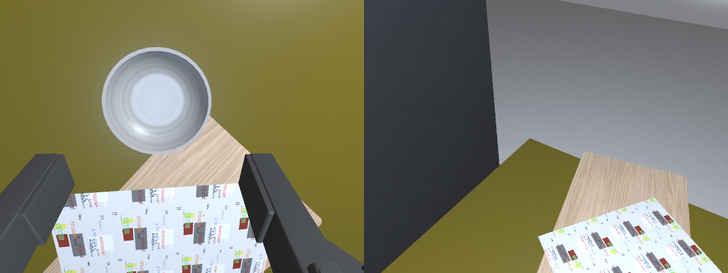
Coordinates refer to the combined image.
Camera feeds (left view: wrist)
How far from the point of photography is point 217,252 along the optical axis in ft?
1.06

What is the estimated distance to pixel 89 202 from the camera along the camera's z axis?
25.9cm

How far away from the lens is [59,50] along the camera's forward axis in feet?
0.65

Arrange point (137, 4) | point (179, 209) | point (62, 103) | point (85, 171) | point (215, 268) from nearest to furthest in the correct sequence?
point (137, 4), point (62, 103), point (85, 171), point (179, 209), point (215, 268)

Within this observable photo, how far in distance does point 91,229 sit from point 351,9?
14.92 inches

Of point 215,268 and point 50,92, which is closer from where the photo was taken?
point 50,92

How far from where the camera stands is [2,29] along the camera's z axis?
0.606 ft

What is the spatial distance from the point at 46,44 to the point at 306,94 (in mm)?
269

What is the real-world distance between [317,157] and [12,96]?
349 mm

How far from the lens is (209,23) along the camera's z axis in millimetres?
207

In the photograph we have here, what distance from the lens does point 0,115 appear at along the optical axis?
21.0cm

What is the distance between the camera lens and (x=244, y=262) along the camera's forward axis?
13.36 inches

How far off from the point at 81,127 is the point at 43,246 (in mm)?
169

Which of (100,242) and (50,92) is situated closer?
(50,92)

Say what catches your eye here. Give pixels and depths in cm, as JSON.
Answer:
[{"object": "bowl", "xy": [156, 101], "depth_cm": 22.2}]

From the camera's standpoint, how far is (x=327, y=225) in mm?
336

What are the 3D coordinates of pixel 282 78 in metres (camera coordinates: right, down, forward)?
(0.109, -0.063, 0.237)

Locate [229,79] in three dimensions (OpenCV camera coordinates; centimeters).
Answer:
(5.0, -6.0, 22.9)
